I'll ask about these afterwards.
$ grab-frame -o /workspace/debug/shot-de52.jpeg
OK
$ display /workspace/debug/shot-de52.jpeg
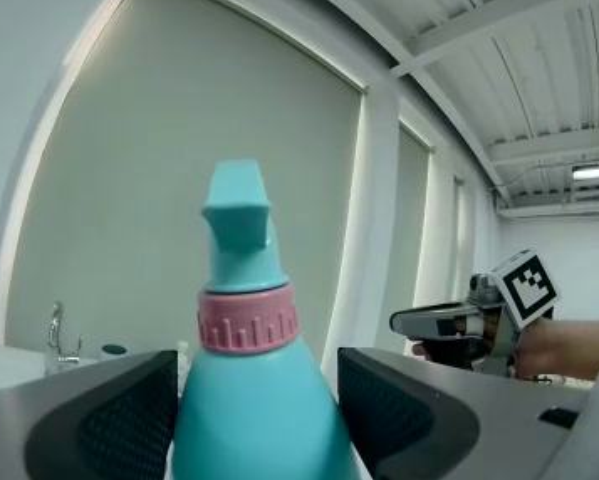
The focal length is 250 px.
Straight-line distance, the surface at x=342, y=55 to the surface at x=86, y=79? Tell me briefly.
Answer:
Approximately 1.35 metres.
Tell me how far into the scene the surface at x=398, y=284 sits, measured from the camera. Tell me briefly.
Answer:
Maybe 1.81 metres.
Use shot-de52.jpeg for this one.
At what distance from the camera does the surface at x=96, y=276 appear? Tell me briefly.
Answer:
Depth: 0.72 metres.
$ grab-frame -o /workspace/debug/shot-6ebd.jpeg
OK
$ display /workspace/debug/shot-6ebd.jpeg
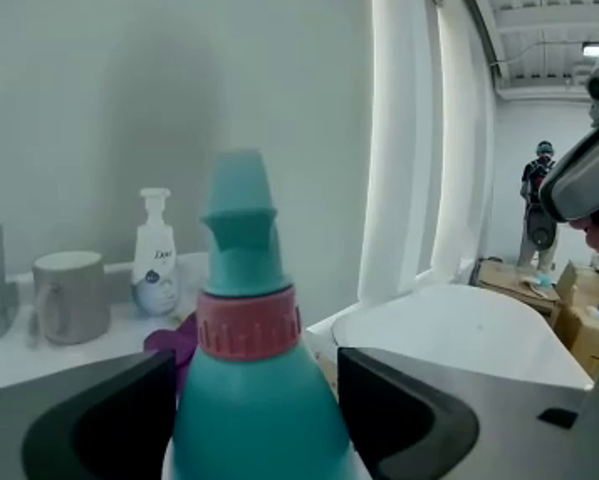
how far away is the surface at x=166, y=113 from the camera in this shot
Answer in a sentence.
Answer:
I'd say 0.44 metres.
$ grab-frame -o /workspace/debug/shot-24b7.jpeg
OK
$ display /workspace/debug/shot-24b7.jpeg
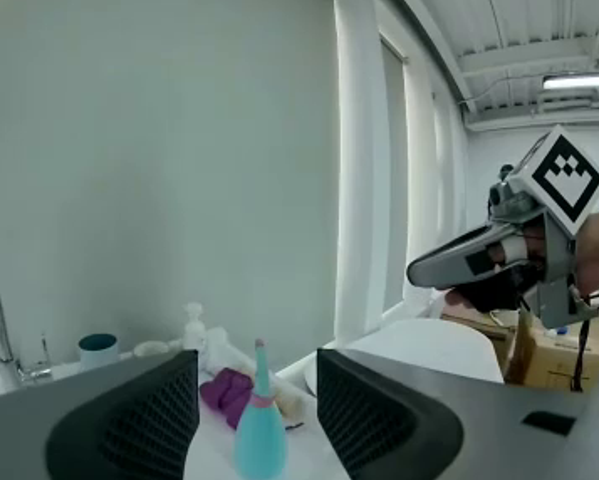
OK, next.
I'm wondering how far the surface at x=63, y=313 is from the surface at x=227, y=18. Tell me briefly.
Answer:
Roughly 1.09 metres.
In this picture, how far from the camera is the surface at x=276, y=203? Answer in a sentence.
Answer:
I'd estimate 0.96 metres.
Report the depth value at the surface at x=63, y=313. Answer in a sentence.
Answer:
I'd estimate 0.46 metres.
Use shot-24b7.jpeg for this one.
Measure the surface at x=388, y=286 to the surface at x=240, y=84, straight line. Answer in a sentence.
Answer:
My estimate is 1.54 metres.
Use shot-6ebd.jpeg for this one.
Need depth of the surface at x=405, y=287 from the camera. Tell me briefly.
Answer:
Depth: 1.06 metres.
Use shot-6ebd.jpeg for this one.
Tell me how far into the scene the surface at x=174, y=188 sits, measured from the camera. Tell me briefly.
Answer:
0.48 metres from the camera.
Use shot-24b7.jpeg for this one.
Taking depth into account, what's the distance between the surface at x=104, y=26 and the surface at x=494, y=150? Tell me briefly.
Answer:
Roughly 4.11 metres.
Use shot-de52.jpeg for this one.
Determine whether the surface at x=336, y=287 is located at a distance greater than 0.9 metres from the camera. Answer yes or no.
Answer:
yes
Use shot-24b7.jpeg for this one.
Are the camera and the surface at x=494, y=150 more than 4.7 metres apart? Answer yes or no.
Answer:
no
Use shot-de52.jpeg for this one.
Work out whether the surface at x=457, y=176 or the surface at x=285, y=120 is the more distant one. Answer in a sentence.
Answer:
I think the surface at x=457, y=176.
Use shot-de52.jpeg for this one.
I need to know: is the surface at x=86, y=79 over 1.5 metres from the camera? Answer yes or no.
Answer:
no
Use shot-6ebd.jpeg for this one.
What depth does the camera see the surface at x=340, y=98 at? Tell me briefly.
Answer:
Somewhere near 0.79 metres.
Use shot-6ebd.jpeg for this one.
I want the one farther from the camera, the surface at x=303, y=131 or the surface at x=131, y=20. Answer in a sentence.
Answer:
The farther one is the surface at x=303, y=131.
